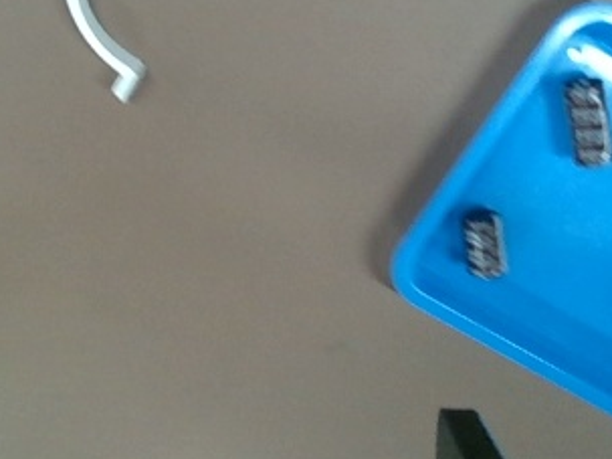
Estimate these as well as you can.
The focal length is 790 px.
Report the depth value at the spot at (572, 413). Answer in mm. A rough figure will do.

Depth: 701 mm.

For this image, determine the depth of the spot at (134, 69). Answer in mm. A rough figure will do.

541 mm from the camera.

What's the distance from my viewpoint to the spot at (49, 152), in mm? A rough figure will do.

Depth: 585 mm.

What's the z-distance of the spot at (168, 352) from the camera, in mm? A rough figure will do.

About 656 mm from the camera.

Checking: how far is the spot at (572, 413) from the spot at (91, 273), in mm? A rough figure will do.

Around 424 mm, point to point.

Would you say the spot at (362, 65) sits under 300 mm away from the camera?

No

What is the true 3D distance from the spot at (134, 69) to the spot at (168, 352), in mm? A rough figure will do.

About 243 mm, straight-line.

